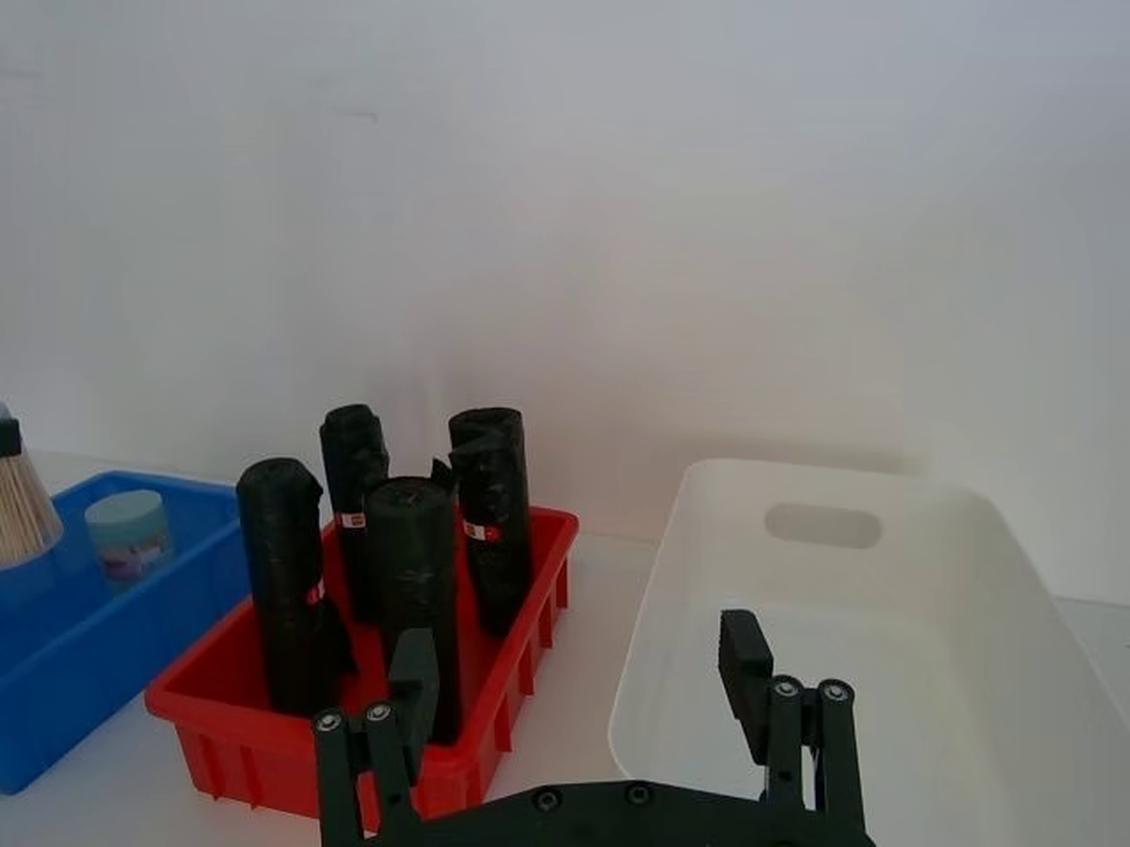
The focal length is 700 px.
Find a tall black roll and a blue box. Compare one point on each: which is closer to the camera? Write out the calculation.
Tall black roll: pixel (410, 510), depth ≈ 33.7 cm
Blue box: pixel (83, 648), depth ≈ 40.0 cm
Comparison: 33.7 < 40.0
Closer: tall black roll
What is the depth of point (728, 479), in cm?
49.8
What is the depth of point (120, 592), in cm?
50.6
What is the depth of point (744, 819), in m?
0.11
